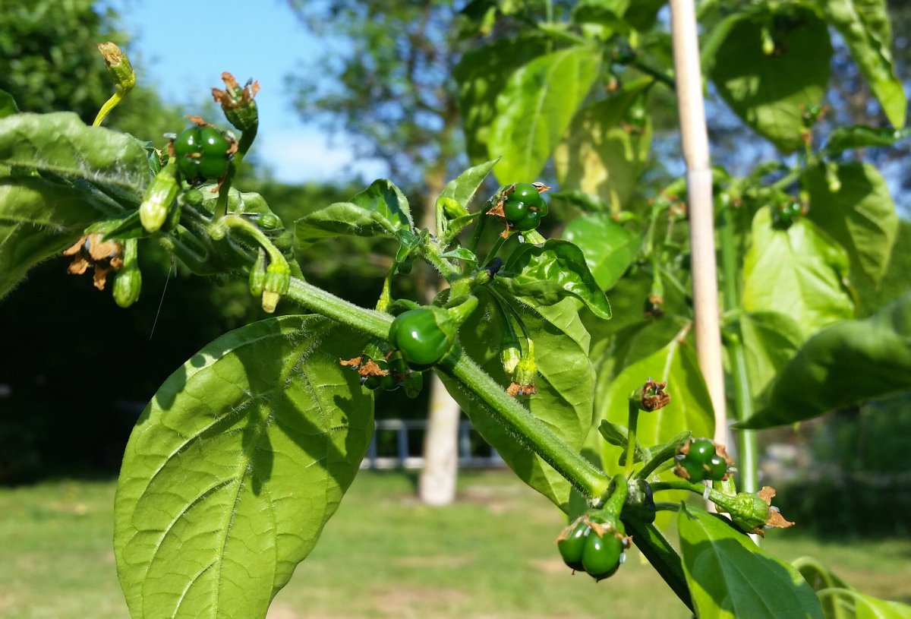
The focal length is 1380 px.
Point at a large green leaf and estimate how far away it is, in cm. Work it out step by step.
Location: (550, 385)
Edges: (521, 304), (554, 503)
Span in the image = √((554 - 521)² + (503 - 304)²) = 202 px
Real span ≈ 5.1 cm
Depth = focal length · real span / span in the image = 1380 · 5.1 / 202 = 34.8 cm
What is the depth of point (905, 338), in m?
0.242
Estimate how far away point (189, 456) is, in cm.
33.0
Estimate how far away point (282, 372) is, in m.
0.332
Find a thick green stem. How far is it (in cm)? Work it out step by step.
Location: (738, 358)
Edges: (724, 210), (751, 491)
Span in the image = √((751 - 724)² + (491 - 210)²) = 282 px
Real span ≈ 9.1 cm
Depth = focal length · real span / span in the image = 1380 · 9.1 / 282 = 44.5 cm
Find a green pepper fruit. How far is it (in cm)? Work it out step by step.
Location: (594, 543)
Edges: (563, 559), (624, 528)
Span in the image = √((624 - 563)² + (559 - 528)²) = 68 px
Real span ≈ 1.4 cm
Depth = focal length · real span / span in the image = 1380 · 1.4 / 68 = 28.4 cm
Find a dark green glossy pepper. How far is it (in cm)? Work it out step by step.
Location: (423, 336)
Edges: (390, 342), (454, 330)
Span in the image = √((454 - 390)² + (342 - 330)²) = 65 px
Real span ≈ 1.4 cm
Depth = focal length · real span / span in the image = 1380 · 1.4 / 65 = 29.7 cm
